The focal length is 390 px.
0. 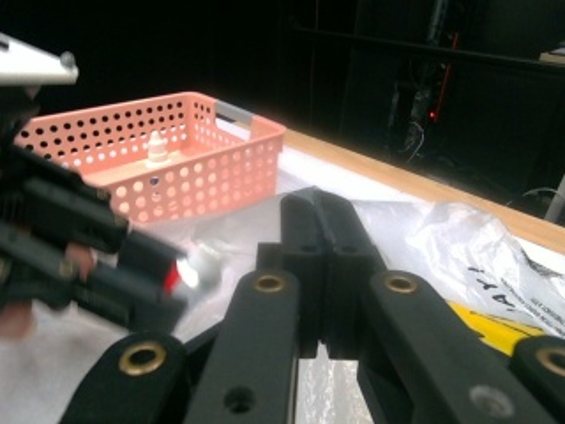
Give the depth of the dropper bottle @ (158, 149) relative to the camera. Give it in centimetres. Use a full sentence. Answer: Relative to the camera, the dropper bottle @ (158, 149) sits at a depth of 40.1cm.
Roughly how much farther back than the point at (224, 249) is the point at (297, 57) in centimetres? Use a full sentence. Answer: The point at (297, 57) sits deeper in the scene than the point at (224, 249), by 114.5cm.
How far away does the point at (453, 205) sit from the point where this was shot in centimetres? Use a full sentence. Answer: The range from the camera to the point at (453, 205) is 36.4cm.
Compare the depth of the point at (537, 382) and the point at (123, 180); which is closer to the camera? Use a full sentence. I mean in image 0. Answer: The point at (537, 382) and the point at (123, 180) differ in depth, and the closer of them is the point at (537, 382).
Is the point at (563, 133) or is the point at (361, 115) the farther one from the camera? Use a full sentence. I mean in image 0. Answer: Of the two, the point at (563, 133) and the point at (361, 115), the farther is the point at (361, 115).
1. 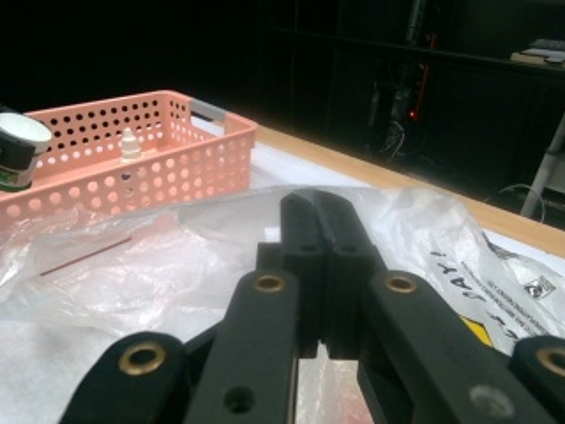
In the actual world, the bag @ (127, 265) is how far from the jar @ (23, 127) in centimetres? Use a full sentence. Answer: Measured point to point, the bag @ (127, 265) and the jar @ (23, 127) are 14.1cm apart.
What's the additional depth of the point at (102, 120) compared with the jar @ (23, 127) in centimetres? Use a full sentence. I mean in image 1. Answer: Subtracting the depth of the jar @ (23, 127) from that of the point at (102, 120) gives 20.1cm.
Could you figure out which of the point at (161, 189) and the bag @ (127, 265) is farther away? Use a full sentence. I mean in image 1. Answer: From the camera's viewpoint, the farther of the point at (161, 189) and the bag @ (127, 265) is the point at (161, 189).
